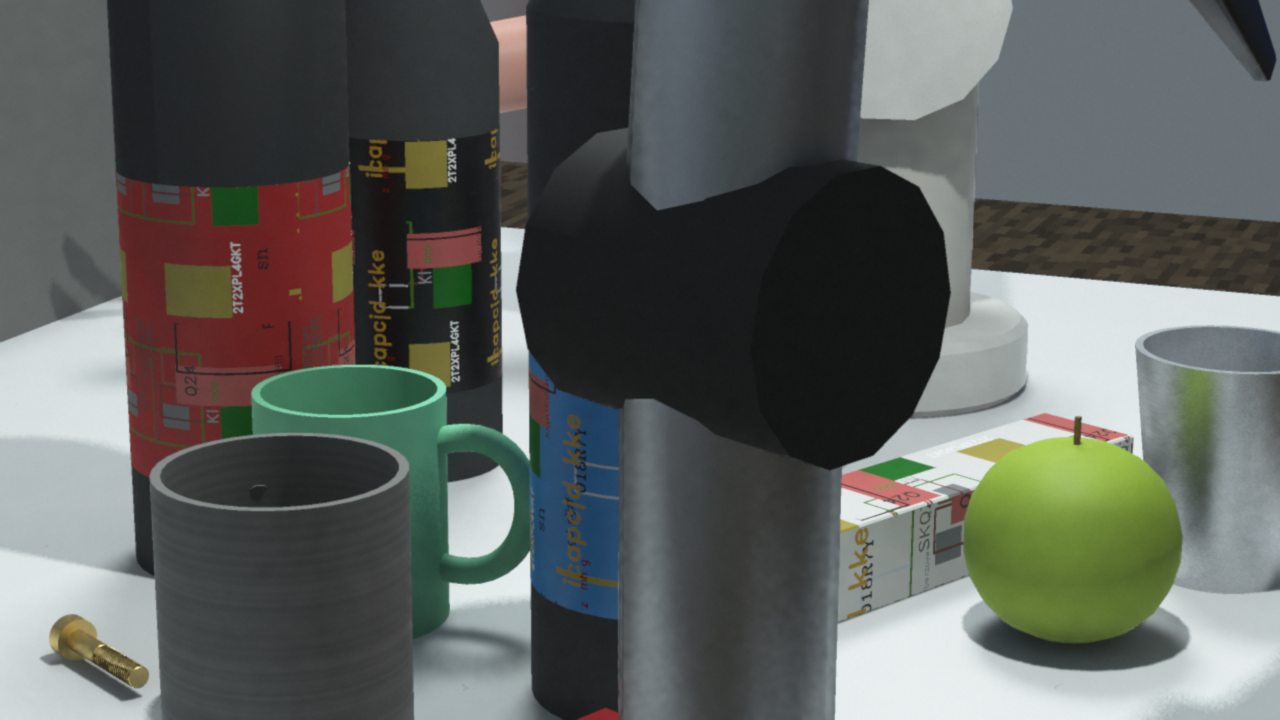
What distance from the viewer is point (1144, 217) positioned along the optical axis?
17.302 ft

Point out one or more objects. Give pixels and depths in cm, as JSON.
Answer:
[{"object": "cup", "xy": [1216, 448], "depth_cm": 89.8}]

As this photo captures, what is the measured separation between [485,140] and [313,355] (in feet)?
0.513

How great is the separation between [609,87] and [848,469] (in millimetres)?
370

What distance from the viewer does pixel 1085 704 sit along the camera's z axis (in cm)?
81.6

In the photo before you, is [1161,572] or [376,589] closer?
[376,589]

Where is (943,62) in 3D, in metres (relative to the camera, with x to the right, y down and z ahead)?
(0.139, -0.136, 1.107)

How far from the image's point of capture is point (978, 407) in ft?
3.791

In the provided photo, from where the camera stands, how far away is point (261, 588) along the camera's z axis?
697 mm

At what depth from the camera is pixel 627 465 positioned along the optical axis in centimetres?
61.3

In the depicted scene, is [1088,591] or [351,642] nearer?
[351,642]

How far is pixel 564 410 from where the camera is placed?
77.3 centimetres

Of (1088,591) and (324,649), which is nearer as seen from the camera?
(324,649)

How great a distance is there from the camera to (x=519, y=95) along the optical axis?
1.219 meters

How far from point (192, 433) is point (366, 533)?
219mm

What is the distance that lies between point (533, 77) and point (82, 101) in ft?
2.045

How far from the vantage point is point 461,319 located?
1.032 metres

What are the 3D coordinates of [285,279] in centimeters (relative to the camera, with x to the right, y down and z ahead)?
(-13.1, -3.0, 89.5)
